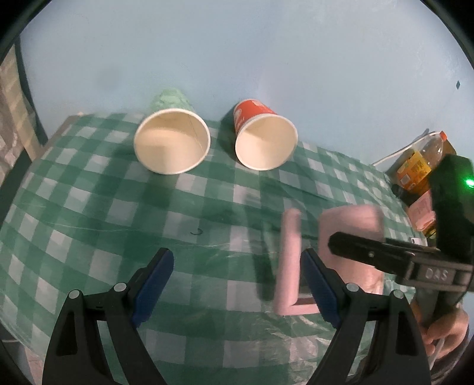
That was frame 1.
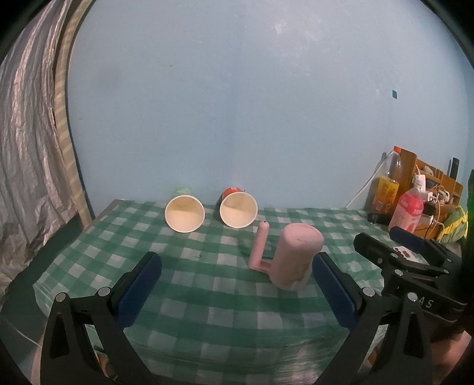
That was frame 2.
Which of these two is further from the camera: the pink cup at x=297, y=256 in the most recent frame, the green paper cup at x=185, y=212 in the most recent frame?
Between the pink cup at x=297, y=256 in the most recent frame and the green paper cup at x=185, y=212 in the most recent frame, the object deeper in the scene is the green paper cup.
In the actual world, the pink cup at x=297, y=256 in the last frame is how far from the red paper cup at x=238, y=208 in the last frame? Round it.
The direct distance between the pink cup at x=297, y=256 in the last frame and the red paper cup at x=238, y=208 in the last frame works out to 0.26 m.
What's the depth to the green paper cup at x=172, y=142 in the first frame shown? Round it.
The scene depth at the green paper cup at x=172, y=142 in the first frame shown is 0.22 m.
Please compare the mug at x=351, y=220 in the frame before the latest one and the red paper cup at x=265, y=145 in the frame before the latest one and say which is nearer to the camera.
Between the mug at x=351, y=220 in the frame before the latest one and the red paper cup at x=265, y=145 in the frame before the latest one, the one closer to the camera is the mug.
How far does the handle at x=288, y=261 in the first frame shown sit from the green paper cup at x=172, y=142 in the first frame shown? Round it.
The green paper cup at x=172, y=142 in the first frame shown and the handle at x=288, y=261 in the first frame shown sit about 0.19 m from each other.
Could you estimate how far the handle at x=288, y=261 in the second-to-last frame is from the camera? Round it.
Along the camera's viewing axis, the handle at x=288, y=261 in the second-to-last frame is 0.14 m out.
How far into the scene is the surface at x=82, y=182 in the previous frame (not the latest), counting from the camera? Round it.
The distance between the lens and the surface at x=82, y=182 in the previous frame (not the latest) is 0.17 m.
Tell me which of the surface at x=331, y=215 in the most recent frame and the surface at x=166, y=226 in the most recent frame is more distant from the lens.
Depth comparison of the surface at x=331, y=215 in the most recent frame and the surface at x=166, y=226 in the most recent frame: the farther is the surface at x=331, y=215 in the most recent frame.
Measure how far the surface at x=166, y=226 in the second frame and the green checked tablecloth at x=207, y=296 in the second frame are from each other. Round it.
The surface at x=166, y=226 in the second frame and the green checked tablecloth at x=207, y=296 in the second frame sit about 0.21 m from each other.
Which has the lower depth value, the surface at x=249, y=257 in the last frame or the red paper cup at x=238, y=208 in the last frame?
In the comparison between the surface at x=249, y=257 in the last frame and the red paper cup at x=238, y=208 in the last frame, the closer to the camera is the surface at x=249, y=257 in the last frame.
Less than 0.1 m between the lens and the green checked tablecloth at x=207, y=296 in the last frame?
No.
